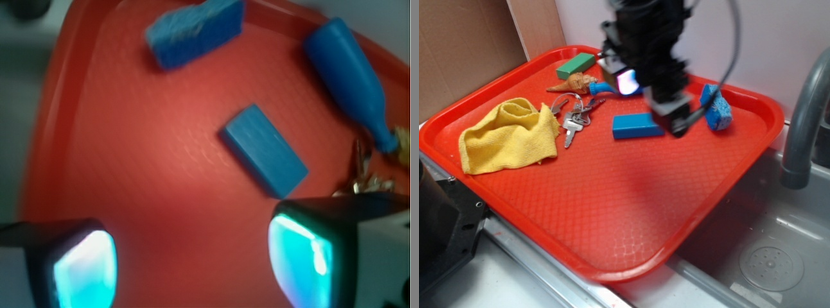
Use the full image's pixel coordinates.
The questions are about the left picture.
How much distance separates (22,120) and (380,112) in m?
0.26

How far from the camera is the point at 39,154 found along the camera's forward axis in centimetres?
11.9

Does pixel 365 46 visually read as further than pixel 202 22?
Yes

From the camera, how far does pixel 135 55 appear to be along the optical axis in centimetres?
14.6

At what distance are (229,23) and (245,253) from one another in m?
0.16

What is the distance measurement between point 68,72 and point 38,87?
0.100 feet

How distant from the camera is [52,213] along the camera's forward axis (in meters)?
0.13

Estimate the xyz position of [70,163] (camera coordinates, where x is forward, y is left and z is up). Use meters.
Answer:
(0.135, 0.081, -0.004)

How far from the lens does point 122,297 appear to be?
0.14m

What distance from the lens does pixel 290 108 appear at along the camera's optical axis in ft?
0.53

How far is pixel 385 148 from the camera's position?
6.25 inches

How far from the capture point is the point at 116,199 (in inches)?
5.46

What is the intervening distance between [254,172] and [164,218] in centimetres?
6.8

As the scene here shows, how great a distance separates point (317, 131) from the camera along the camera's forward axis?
6.49 inches

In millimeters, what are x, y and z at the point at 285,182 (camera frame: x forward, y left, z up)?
(139, -60, -17)
